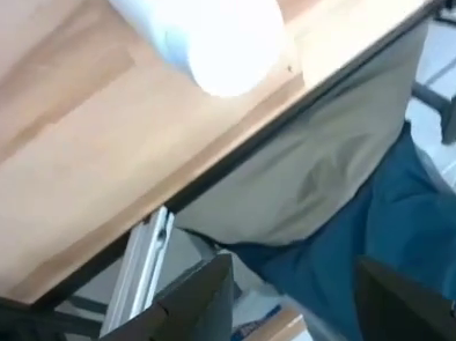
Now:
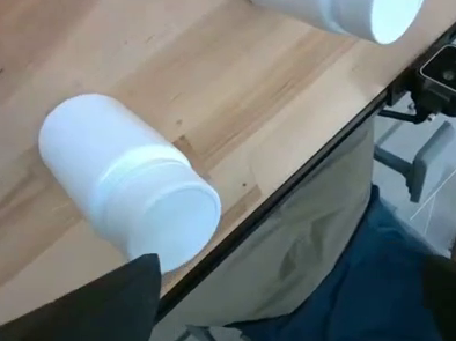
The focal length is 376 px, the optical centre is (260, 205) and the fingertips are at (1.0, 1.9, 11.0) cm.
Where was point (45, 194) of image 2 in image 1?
[102, 28]
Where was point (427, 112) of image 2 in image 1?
out of view
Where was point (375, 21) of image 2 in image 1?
out of view
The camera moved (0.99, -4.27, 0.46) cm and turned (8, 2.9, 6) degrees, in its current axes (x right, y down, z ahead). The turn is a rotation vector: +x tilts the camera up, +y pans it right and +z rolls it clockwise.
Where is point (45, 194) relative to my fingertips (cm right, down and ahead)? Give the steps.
Same point in image 1: (102, 28)
Lens distortion: small
Corrected for the turn = (102, 28) rotated by (-8, -2.9, -6) degrees = (73, 103)
Shift in y = 103 − 194 = -91 px
Pixels from centre = 103 − 205 = -102 px
Depth = (focal length × move down − pixels from centre × move ahead) / shift = (376 × (-4.27) − (-102) × 0.46) / (-91) = (-1605.52 − (-46.92)) / (-91) = -1558.6 / (-91) = 17.1 cm
Right of the camera = (x − centre x) × depth / focal length = (45 − 260) × 17.1 / 376 = -9.8 cm
Down from the camera = (y − centre y) × depth / focal length = (194 − 205) × 17.1 / 376 = -0.5 cm
Offset = (right, down, depth) − fingertips = (-9.8, -0.5, 17.1) − (1.0, 1.9, 11.0) = (-10.8, -2.4, 6.1) cm
Is that point where the fingertips would close? no
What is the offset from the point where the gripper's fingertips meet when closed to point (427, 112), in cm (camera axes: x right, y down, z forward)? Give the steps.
Same point in image 1: out of view, so can't triangulate
Depth by eye ≈ 31.3 cm
Right of the camera ≈ 14.1 cm
Down from the camera ≈ -7.8 cm
Offset = (right, down, depth) − fingertips = (14.1, -7.8, 31.3) − (1.0, 1.9, 11.0) = (13.1, -9.7, 20.3) cm
Is that point where the fingertips would close? no
